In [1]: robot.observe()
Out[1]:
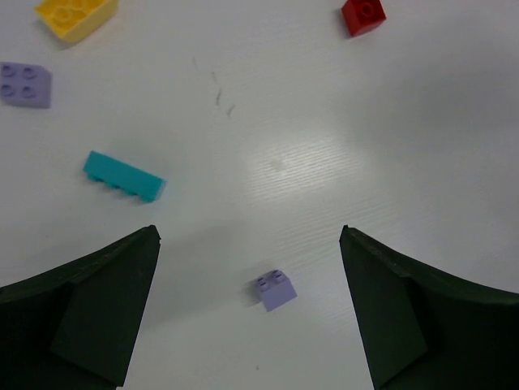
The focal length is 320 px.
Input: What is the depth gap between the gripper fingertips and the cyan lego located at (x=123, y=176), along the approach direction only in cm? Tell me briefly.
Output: Looks like 10.5 centimeters.
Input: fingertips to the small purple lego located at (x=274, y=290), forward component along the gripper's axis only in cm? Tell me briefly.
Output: 4.0 centimeters in the pointing direction.
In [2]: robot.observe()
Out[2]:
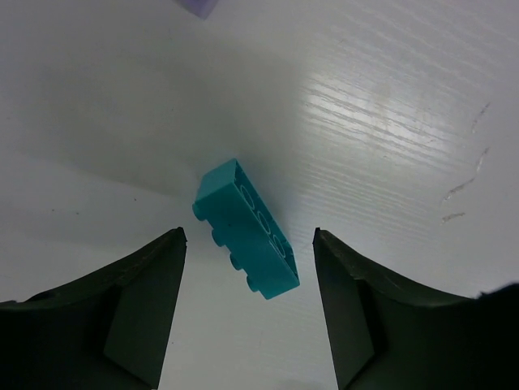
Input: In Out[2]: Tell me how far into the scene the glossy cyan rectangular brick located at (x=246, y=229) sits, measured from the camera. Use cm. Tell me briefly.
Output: 14.1 centimeters.
